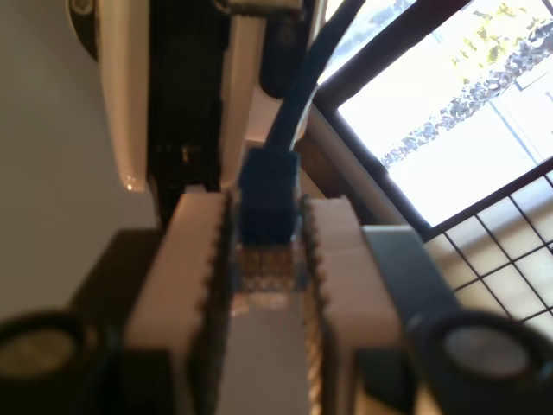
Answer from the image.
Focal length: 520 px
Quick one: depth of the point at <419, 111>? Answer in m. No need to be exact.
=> 2.5 m
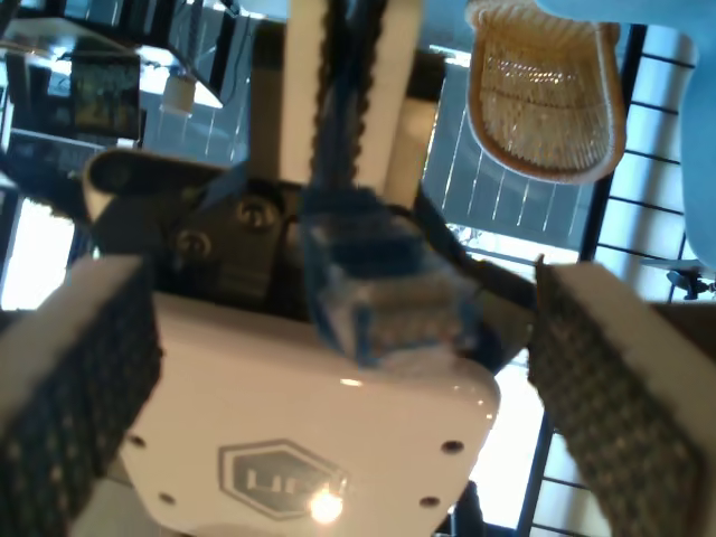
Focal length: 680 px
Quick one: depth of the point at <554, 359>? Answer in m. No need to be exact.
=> 0.1 m
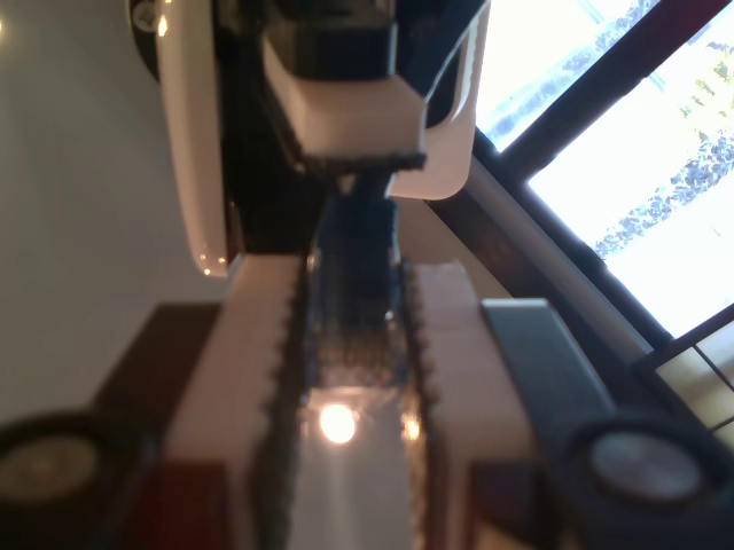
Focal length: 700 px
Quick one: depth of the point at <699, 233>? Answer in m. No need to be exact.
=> 2.3 m
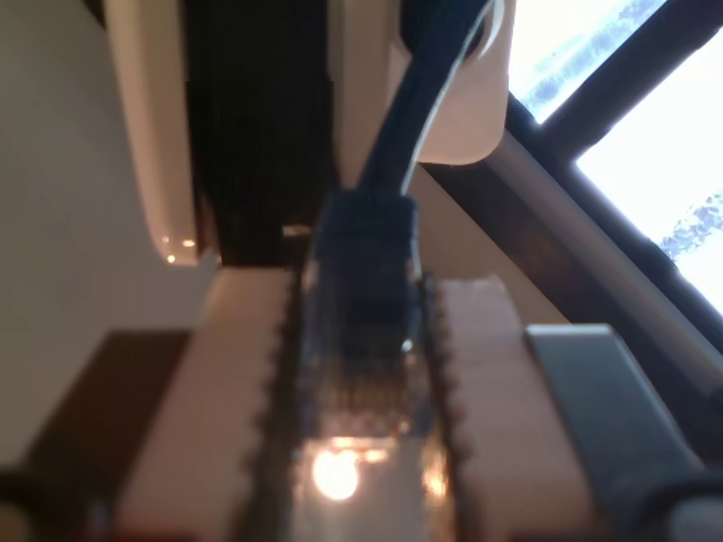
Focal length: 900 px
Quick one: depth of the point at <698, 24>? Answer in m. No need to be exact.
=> 2.4 m
